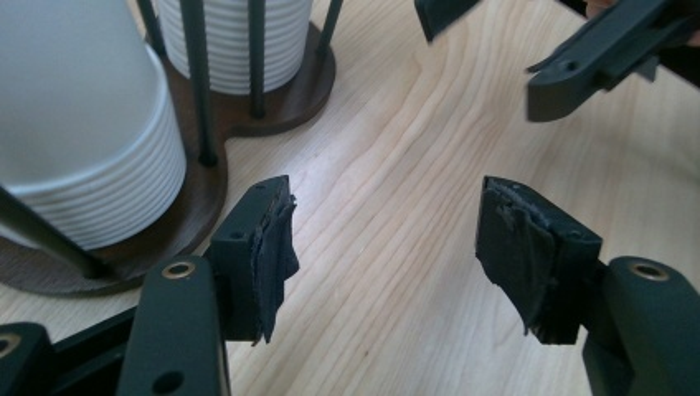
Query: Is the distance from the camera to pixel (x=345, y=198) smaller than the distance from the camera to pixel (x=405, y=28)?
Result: yes
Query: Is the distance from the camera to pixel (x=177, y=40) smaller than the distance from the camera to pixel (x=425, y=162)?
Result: yes
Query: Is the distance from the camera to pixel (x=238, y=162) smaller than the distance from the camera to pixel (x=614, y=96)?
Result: yes
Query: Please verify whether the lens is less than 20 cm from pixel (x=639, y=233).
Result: no
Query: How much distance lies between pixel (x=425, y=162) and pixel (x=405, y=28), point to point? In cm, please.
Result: 12.5
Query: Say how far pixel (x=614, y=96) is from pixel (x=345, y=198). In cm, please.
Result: 27.1
